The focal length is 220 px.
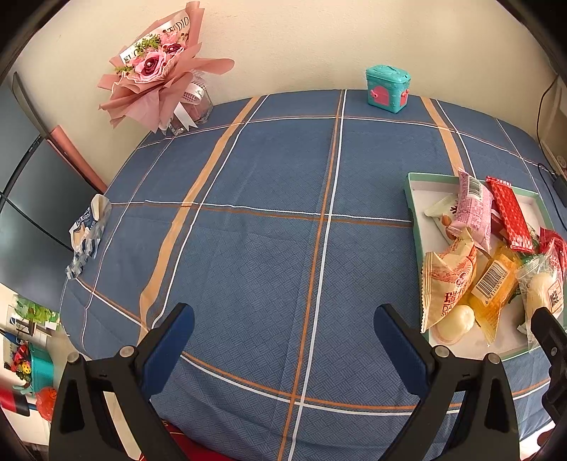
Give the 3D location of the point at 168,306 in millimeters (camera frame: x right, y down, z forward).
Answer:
(-152, 85, 254)

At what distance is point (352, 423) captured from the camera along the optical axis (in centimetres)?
14.7

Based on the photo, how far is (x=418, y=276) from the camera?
0.199 metres

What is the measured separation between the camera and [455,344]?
0.154 metres

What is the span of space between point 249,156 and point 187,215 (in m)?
0.144

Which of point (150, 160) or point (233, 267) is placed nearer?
point (233, 267)

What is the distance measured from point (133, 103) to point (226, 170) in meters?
0.282

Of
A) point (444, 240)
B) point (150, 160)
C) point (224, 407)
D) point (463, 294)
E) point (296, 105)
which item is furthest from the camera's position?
point (150, 160)

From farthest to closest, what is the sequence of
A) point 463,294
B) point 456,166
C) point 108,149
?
1. point 108,149
2. point 456,166
3. point 463,294

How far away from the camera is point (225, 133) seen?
0.413 metres

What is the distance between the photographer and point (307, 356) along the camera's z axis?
0.193 metres

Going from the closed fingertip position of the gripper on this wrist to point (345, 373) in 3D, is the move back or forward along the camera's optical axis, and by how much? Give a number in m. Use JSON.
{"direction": "forward", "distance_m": 0.045}

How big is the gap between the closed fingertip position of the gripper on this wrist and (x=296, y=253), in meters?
0.122

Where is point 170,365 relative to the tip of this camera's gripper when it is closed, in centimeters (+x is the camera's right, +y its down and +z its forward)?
(-4.7, 1.7, -5.8)

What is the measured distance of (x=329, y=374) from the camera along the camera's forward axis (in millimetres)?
179

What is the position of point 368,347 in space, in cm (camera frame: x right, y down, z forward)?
(8.3, 10.1, 18.2)

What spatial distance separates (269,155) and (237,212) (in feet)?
0.387

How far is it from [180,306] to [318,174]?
0.261 m

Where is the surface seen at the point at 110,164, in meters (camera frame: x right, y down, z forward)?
(-1.018, -0.469, 0.921)

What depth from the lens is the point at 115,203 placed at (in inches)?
16.62

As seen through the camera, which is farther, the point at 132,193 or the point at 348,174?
the point at 132,193

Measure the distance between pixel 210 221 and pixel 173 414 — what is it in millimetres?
272

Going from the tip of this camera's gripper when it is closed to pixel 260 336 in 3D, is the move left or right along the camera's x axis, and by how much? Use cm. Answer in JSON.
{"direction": "left", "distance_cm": 2.3}

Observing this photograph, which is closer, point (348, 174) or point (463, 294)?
point (463, 294)

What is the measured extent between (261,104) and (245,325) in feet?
1.588

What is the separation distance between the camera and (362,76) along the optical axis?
1.297 feet

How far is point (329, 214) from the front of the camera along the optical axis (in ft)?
0.865
